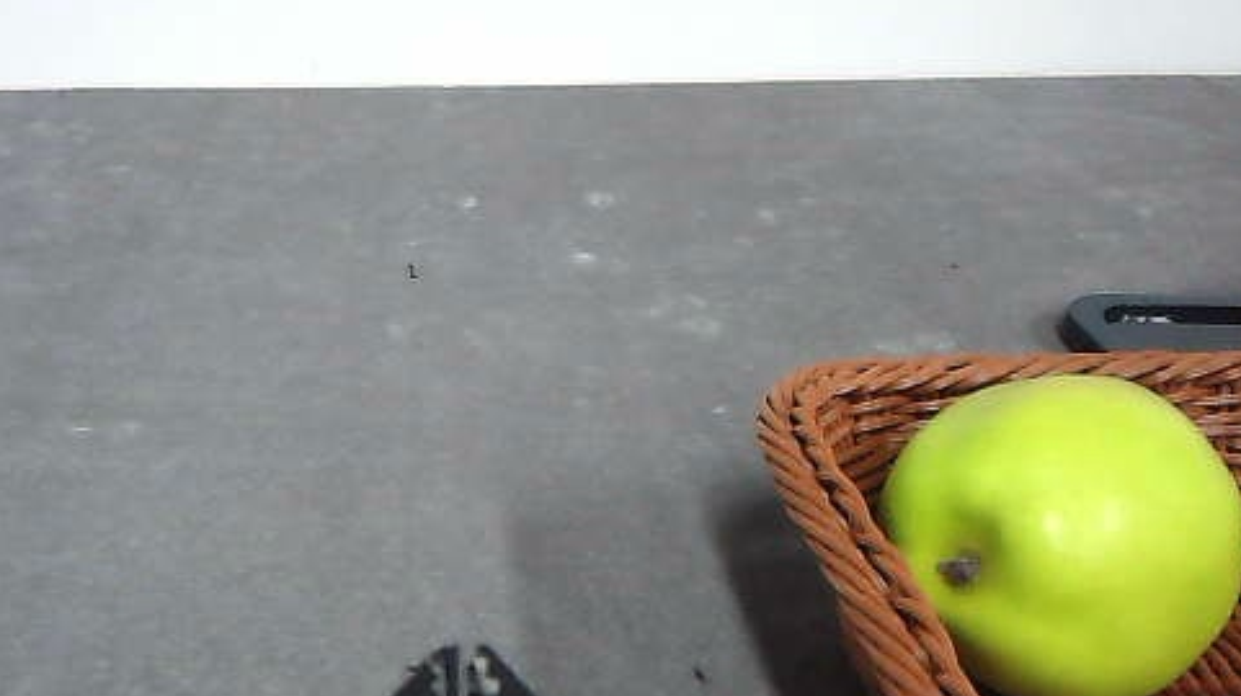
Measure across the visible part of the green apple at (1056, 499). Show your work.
Real size ≈ 7.0 cm
Edge pixels: (992, 387), (1163, 683)
Size in the image = √((1163 − 992)² + (683 − 387)²) = 342 px
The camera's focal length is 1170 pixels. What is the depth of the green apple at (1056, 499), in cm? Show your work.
Distance from the camera = focal length × real size ÷ size in the image = 1170 × 7.0 ÷ 342 = 23.9 cm
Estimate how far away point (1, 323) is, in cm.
46.5
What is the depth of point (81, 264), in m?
0.51
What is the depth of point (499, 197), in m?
0.58
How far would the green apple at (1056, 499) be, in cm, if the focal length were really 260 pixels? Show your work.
Distance from the camera = focal length × real size ÷ size in the image = 260 × 7.0 ÷ 342 = 5.3 cm
